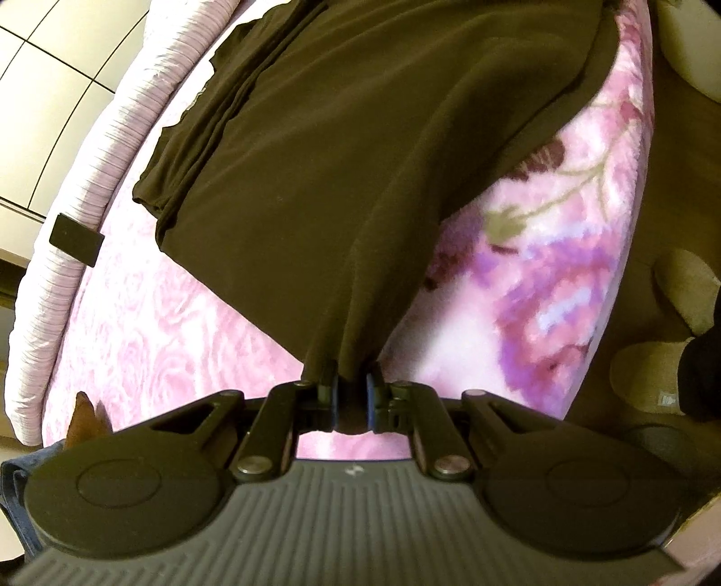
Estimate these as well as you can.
the spot at pixel x=494, y=312 distance from viewpoint ... 14.5 cm
which nearer the spot at pixel x=100, y=372 vs the spot at pixel x=391, y=86 ... the spot at pixel x=391, y=86
camera range to the spot at pixel x=272, y=459 ... 6.3 cm
lens-to-spot at pixel x=517, y=315 distance ... 13.9 cm
the spot at pixel x=190, y=150 camera depth ... 37.7 cm
the spot at pixel x=202, y=518 depth from viewpoint ... 4.4 cm
